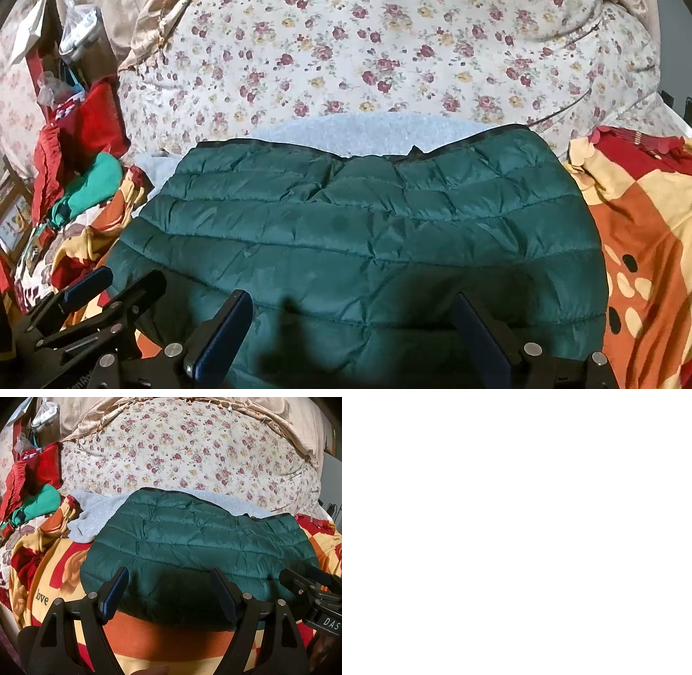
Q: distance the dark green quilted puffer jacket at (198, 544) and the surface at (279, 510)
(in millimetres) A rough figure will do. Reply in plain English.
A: It's about 515 mm.
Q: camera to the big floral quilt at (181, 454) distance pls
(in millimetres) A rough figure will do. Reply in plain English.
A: I'd estimate 417 mm.
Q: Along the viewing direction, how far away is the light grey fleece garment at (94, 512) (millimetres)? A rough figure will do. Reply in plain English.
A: 401 mm, roughly.
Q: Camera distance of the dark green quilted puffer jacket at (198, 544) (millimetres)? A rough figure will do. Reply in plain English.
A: Close to 175 mm.
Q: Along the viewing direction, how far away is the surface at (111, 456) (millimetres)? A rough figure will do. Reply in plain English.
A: Close to 457 mm.
